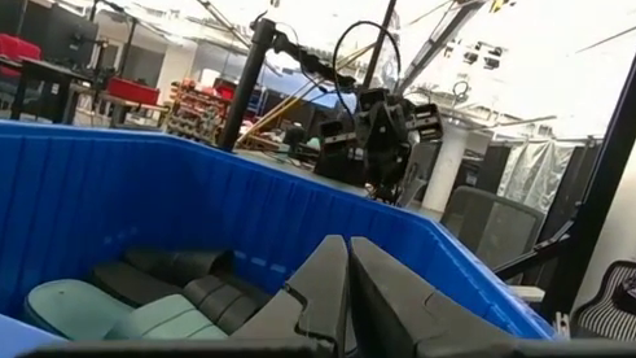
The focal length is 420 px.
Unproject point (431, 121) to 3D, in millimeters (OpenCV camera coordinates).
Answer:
(175, -89, 650)

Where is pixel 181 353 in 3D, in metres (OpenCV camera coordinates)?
(-0.011, 0.014, 0.034)

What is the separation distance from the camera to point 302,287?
0.075 meters

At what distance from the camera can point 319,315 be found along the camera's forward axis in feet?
0.212

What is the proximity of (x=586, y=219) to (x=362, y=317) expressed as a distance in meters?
0.746

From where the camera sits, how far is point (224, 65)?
16.118ft

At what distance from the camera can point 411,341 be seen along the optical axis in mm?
61

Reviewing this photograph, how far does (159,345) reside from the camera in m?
0.034

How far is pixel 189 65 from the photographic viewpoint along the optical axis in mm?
4922

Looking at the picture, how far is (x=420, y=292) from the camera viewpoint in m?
0.073

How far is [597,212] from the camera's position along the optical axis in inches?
27.05
